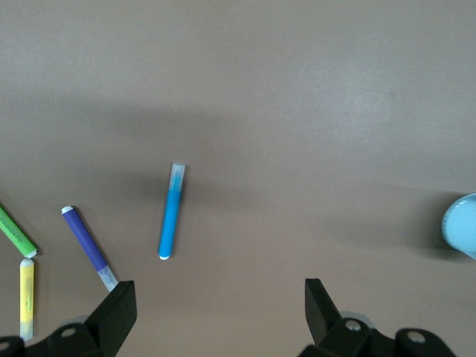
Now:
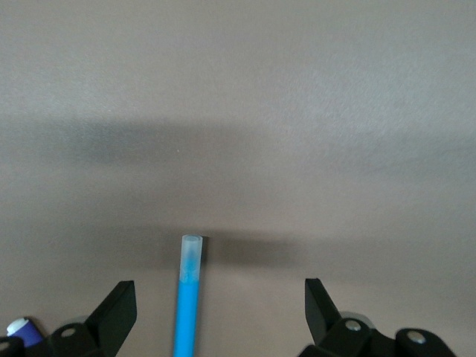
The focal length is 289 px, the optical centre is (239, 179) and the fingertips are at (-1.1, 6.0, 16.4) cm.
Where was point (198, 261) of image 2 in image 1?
[181, 179]
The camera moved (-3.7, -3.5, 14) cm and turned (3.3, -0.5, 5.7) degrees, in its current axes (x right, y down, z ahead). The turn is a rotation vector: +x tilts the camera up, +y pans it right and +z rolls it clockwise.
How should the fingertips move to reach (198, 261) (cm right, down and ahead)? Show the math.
In image 1: (181, 179)
Lens distortion: small
Corrected for the turn = (181, 179) rotated by (-3.3, 0.5, -5.7) degrees = (185, 201)
Shift in y = 201 - 261 = -60 px
Pixels from centre = 201 - 179 = 22 px
Depth = (focal length · move down - pixels from centre · move ahead) / shift = (289 · (-3.5) - 22 · 14) / (-60) = (-1011.5 - 308) / (-60) = -1319.5 / (-60) = 22.0 cm
Right of the camera = (x - centre x) · depth / focal length = (198 - 239) · 22.0 / 289 = -3.1 cm
Down from the camera = (y - centre y) · depth / focal length = (261 - 179) · 22.0 / 289 = 6.2 cm
From the fingertips = (right, down, depth) - fingertips = (-3.1, 6.2, 22.0) - (-1.1, 6.0, 16.4) = (-2.0, 0.2, 5.6) cm
Between the fingers? no
